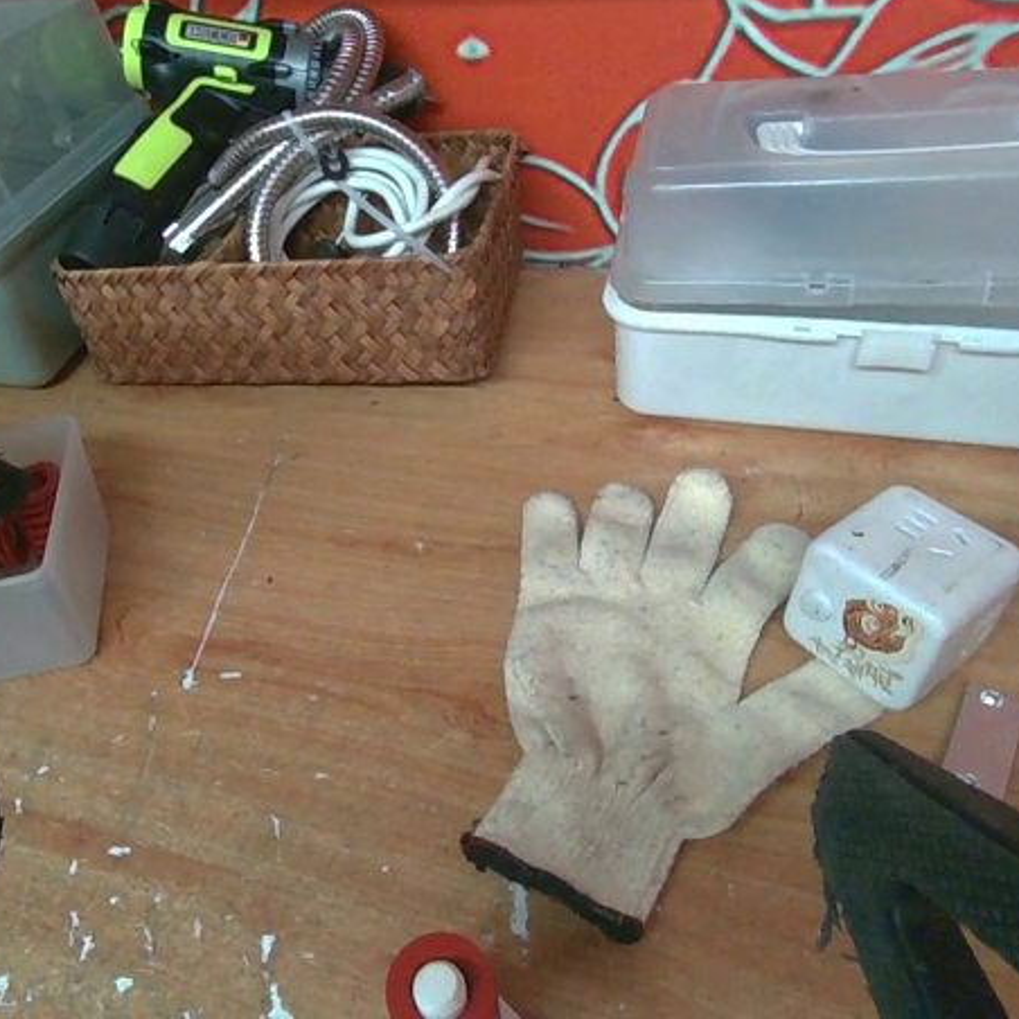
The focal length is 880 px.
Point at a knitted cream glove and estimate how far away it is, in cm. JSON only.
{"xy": [652, 684], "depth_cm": 35.5}
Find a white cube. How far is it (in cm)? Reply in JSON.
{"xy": [907, 594], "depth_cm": 30.8}
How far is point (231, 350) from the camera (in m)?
0.523
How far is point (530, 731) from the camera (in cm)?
34.6
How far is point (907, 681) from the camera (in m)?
0.320
